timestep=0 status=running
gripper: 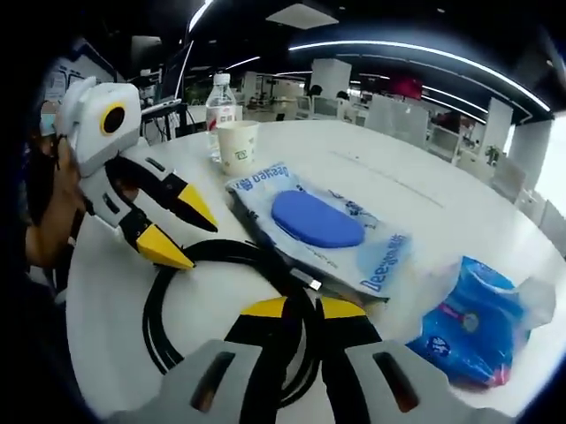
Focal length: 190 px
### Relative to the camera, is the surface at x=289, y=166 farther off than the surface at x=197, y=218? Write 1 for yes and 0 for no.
1

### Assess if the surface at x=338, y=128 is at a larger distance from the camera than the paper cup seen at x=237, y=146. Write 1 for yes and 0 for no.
1

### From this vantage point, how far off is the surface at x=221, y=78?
25.0 cm

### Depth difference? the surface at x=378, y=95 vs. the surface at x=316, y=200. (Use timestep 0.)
84.9 cm

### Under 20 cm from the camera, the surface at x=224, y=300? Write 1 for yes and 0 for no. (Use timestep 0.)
1

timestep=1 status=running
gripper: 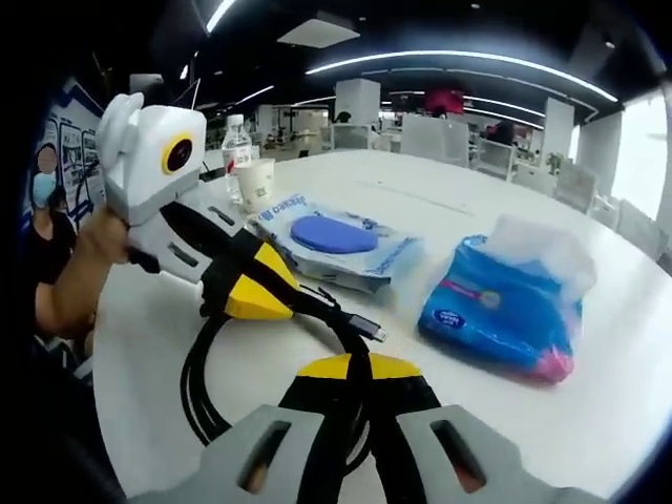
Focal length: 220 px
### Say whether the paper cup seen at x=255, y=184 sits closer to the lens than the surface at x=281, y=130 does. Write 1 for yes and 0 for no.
1

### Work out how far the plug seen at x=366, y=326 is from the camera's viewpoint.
13.7 cm

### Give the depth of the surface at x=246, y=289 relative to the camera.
13.2 cm

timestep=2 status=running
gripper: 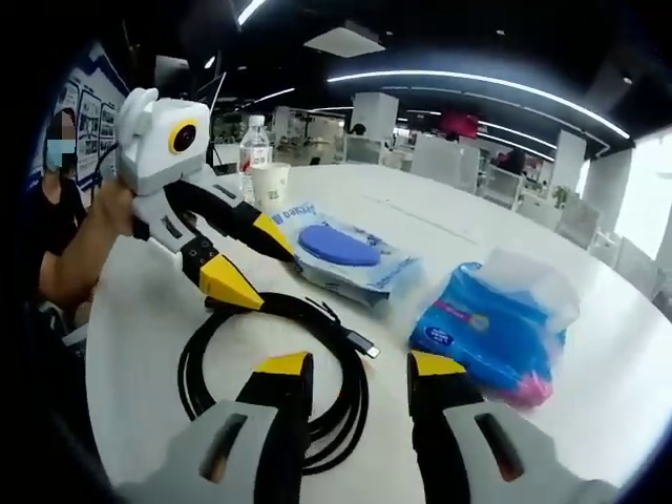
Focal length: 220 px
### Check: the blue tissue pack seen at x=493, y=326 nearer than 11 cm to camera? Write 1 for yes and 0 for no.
0

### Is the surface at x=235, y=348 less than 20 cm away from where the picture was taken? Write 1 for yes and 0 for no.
1

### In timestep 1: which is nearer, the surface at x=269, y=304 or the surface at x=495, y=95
the surface at x=269, y=304

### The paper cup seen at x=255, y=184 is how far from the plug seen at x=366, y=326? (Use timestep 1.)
28.7 cm

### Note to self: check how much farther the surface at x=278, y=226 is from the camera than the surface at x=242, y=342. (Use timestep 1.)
12.7 cm

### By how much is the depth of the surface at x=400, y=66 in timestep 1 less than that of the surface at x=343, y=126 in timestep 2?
143.9 cm

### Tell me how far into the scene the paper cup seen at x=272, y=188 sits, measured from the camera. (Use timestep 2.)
33.3 cm

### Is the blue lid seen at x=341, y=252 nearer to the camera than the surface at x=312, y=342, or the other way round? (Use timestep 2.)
the surface at x=312, y=342

